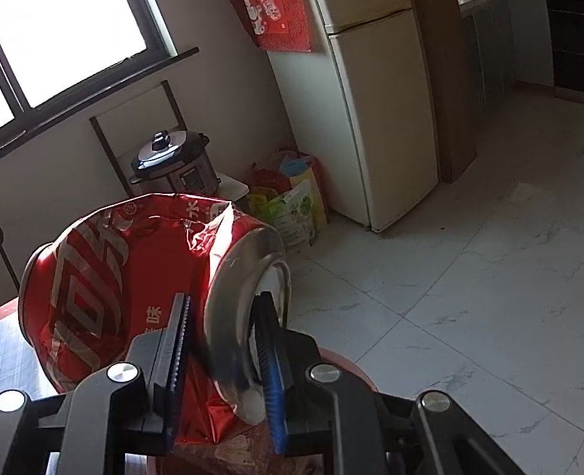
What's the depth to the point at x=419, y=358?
1117 mm
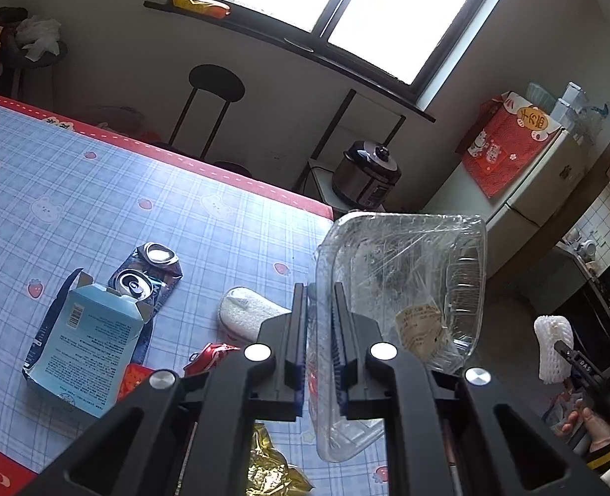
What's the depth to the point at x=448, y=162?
1764 mm
